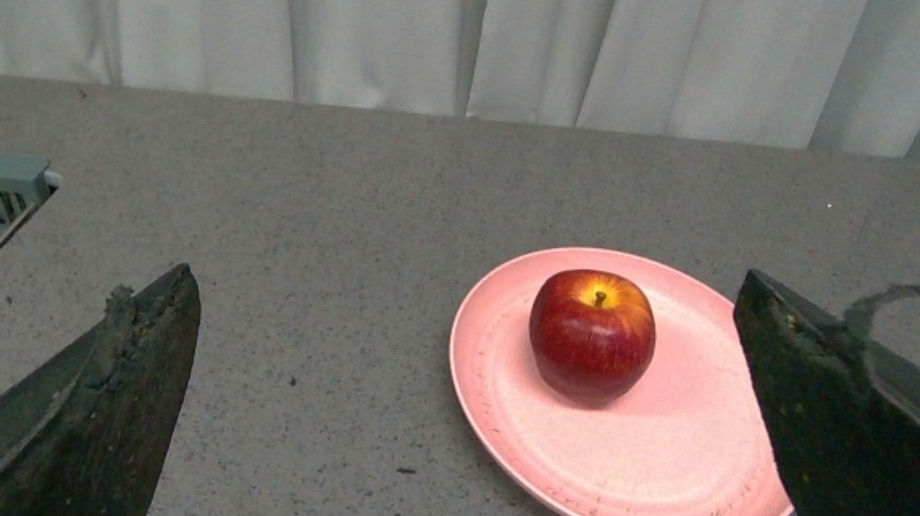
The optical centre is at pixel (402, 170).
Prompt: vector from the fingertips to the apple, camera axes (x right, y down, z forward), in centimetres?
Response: (10.3, 7.0, 28.2)

